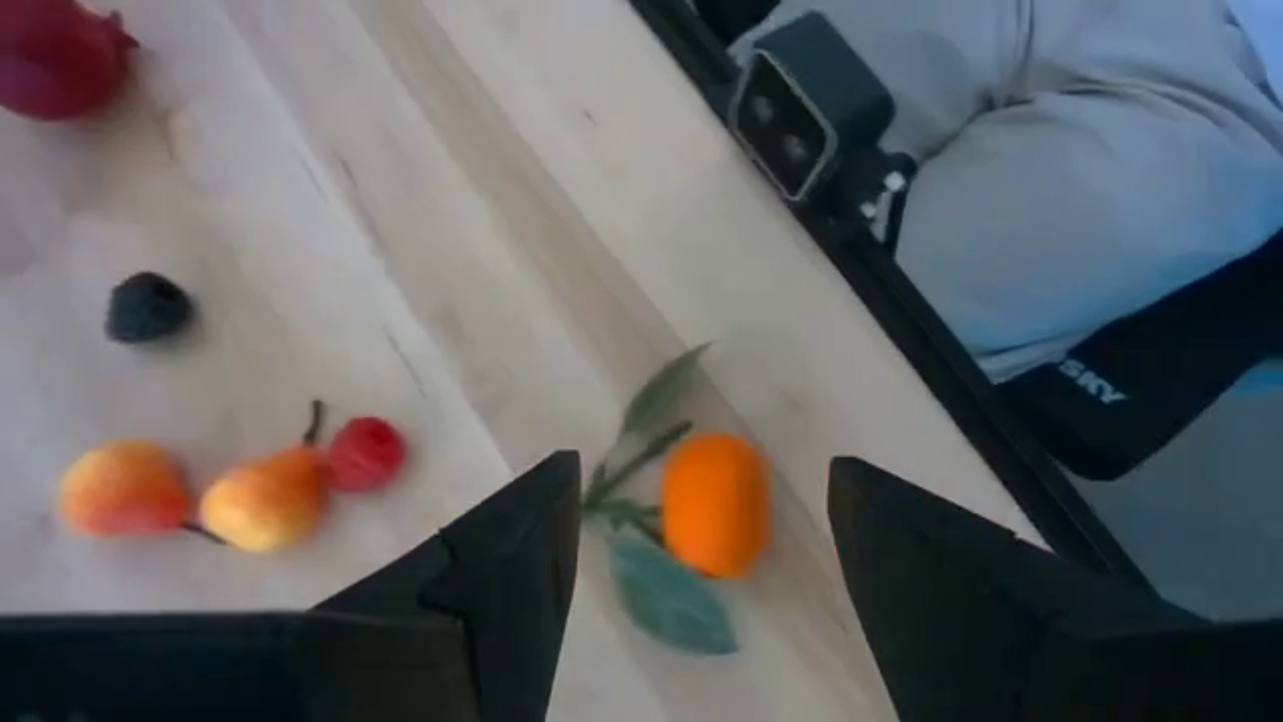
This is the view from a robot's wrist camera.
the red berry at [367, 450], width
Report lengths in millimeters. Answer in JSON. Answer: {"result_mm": 23}
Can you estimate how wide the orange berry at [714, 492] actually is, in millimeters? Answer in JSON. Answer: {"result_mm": 32}
